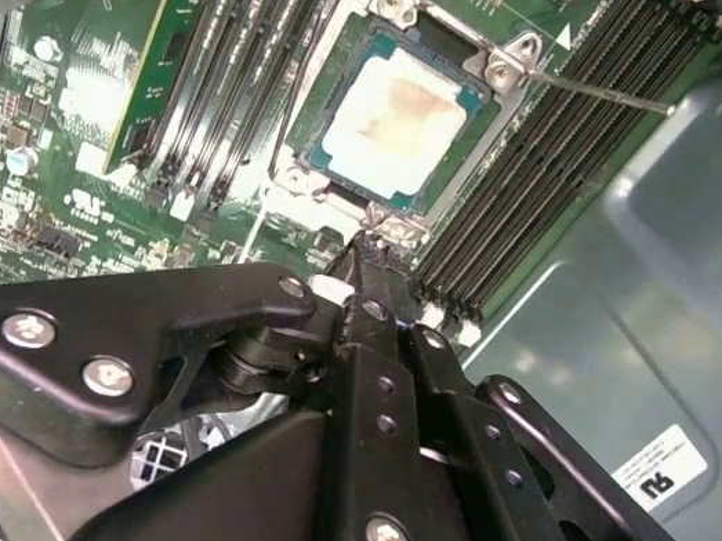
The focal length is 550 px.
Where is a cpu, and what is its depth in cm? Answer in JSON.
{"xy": [403, 104], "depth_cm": 19.6}
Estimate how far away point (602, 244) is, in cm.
21.5
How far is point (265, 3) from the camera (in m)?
0.183
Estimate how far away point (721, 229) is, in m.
0.172
